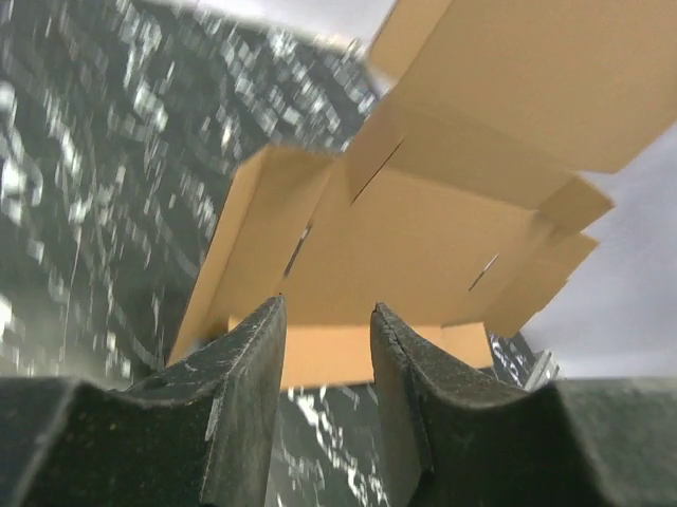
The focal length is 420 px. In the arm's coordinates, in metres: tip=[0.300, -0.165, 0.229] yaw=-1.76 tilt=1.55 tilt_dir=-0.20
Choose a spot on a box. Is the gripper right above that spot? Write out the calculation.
Box: pixel (423, 243)
Where the gripper would land: (120, 432)
Error right in the image ≈ 0.180 m
Error up in the image ≈ 0.180 m
Image right, in the arm's axes = (cos(yaw), sin(yaw)) = (cos(-1.76), sin(-1.76)) = (-0.188, -0.982)
Image up, in the arm's axes = (-sin(yaw), cos(yaw)) = (0.982, -0.188)
Move = error right · image right + error up · image up = 0.180 · (-0.188, -0.982) + 0.180 · (0.982, -0.188) = (0.143, -0.211) m
Target = tip + move = (0.300, -0.165) + (0.143, -0.211) = (0.443, -0.376) m
Distance to move = √(0.143² + (-0.211)²) = 0.255 m
Lined up (within 0.02 m)? 0.255 ≥ 0.02, so no
